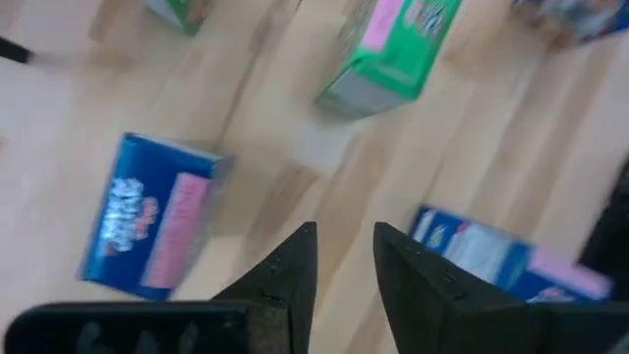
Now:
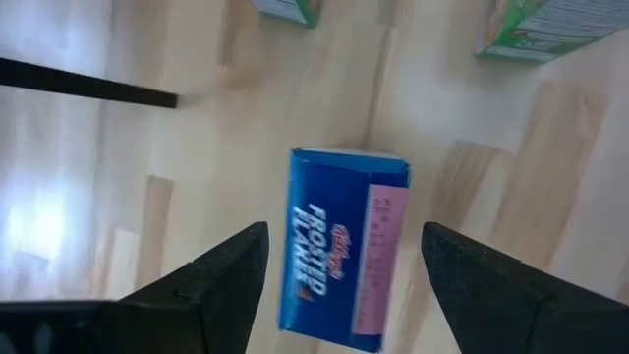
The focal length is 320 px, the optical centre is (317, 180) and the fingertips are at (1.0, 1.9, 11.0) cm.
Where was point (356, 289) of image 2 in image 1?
[152, 249]
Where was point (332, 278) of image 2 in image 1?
[136, 239]
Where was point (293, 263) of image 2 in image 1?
[105, 223]
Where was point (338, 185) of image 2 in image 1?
[156, 168]
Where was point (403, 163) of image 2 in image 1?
[211, 162]
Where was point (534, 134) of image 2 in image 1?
[344, 168]
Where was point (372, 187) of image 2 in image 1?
[183, 174]
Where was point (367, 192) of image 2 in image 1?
[176, 177]
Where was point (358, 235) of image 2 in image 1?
[162, 208]
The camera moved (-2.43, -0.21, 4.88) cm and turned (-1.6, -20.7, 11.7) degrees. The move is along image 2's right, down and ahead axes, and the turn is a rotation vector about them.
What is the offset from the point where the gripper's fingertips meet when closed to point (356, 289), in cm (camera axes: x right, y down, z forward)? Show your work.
Match in image 1: (152, 249)
Lens distortion: small
With the camera's turn undone = (152, 249) rotated by (1.6, 20.7, -11.7) degrees = (294, 251)
Parallax in x = 294 - 356 = -62 px
Pixels from centre = 294 - 317 = -23 px
Depth = (focal length * move right - pixels from centre * move ahead) / parallax = (320 * (-2.43) - (-23) * 4.88) / (-62) = (-777.6 - (-112.24)) / (-62) = -665.36 / (-62) = 10.7 cm
Right of the camera = (x - centre x) * depth / focal length = (356 - 317) * 10.7 / 320 = 1.3 cm
Down from the camera = (y - centre y) * depth / focal length = (289 - 180) * 10.7 / 320 = 3.6 cm
Offset = (right, down, depth) - fingertips = (1.3, 3.6, 10.7) - (1.0, 1.9, 11.0) = (0.3, 1.7, -0.3) cm
Is that point where the fingertips would close? maybe
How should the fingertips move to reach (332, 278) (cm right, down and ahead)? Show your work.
Match in image 1: (136, 239)
Lens distortion: small
With the camera's turn undone = (136, 239) rotated by (1.6, 20.7, -11.7) degrees = (280, 244)
Parallax in x = 280 - 332 = -52 px
Pixels from centre = 280 - 317 = -37 px
Depth = (focal length * move right - pixels from centre * move ahead) / parallax = (320 * (-2.43) - (-37) * 4.88) / (-52) = (-777.6 - (-180.56)) / (-52) = -597.04 / (-52) = 11.5 cm
Right of the camera = (x - centre x) * depth / focal length = (332 - 317) * 11.5 / 320 = 0.5 cm
Down from the camera = (y - centre y) * depth / focal length = (278 - 180) * 11.5 / 320 = 3.5 cm
Offset = (right, down, depth) - fingertips = (0.5, 3.5, 11.5) - (1.0, 1.9, 11.0) = (-0.5, 1.6, 0.5) cm
Is that point where the fingertips would close? maybe
